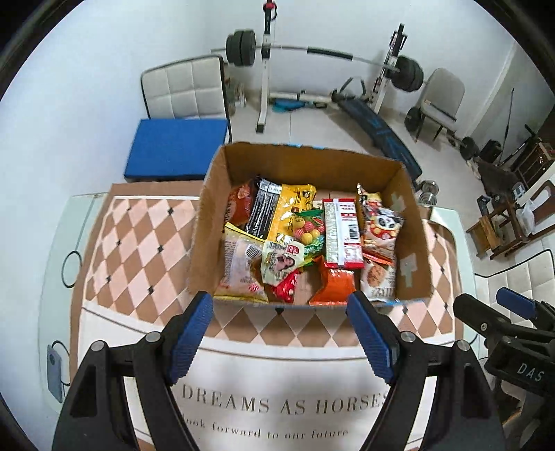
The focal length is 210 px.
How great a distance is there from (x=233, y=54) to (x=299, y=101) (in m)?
0.793

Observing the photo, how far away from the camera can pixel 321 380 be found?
265 millimetres

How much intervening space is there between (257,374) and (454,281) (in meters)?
0.443

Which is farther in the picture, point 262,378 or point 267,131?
point 267,131

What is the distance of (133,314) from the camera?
288 millimetres

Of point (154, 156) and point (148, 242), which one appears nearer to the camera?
point (148, 242)

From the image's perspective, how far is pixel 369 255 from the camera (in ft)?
0.989

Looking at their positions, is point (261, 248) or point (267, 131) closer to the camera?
point (261, 248)

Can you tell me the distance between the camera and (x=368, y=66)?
1242 millimetres

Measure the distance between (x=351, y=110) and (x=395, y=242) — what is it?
150.7 cm

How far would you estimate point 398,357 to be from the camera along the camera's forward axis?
6.9 centimetres

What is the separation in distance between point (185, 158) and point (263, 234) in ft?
2.066

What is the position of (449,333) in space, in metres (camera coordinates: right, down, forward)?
(0.365, 0.208, 0.311)

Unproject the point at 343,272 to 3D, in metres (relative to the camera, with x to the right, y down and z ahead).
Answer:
(0.089, 0.050, 0.283)

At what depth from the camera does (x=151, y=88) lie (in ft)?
2.252

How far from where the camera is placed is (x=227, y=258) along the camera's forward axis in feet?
0.922

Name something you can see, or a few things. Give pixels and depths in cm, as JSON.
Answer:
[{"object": "barbell rack", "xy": [267, 69], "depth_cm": 129.3}, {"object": "checked cloth", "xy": [138, 250], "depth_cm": 33.6}, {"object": "blue-cushioned chair", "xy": [177, 149], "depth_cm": 75.2}, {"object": "panda-print bag", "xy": [381, 226], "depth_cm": 29.7}, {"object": "open cardboard box", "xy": [305, 162], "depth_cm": 33.5}, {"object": "yellow bag", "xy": [291, 207], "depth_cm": 33.4}]

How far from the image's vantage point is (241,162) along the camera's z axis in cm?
34.1
